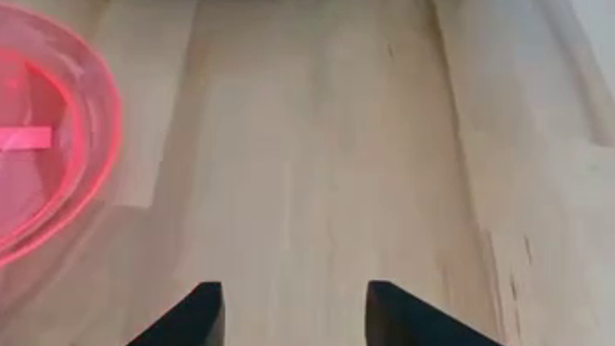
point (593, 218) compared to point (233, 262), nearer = point (233, 262)
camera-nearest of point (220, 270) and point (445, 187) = point (220, 270)
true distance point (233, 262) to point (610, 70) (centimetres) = 26
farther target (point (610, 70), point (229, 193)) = point (610, 70)
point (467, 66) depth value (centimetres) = 34
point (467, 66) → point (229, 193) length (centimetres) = 16
